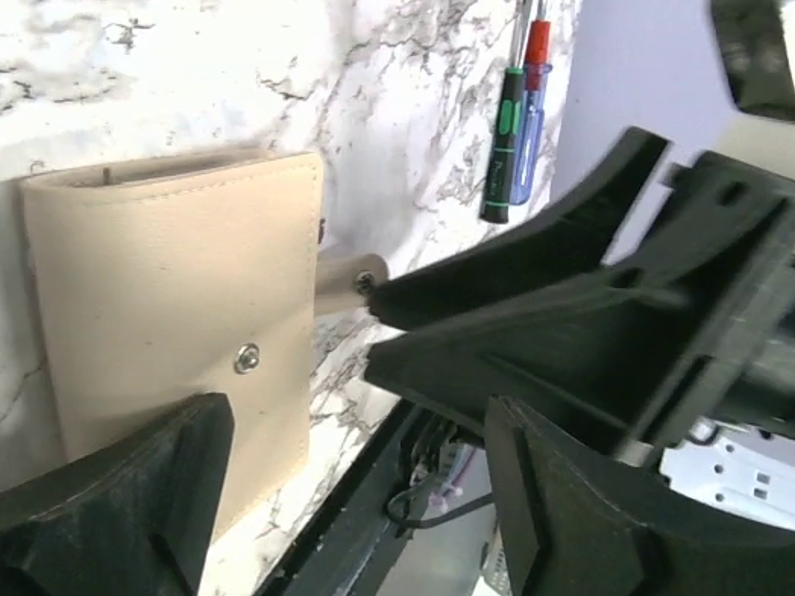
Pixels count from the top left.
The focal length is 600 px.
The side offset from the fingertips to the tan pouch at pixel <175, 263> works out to 4 cm left.
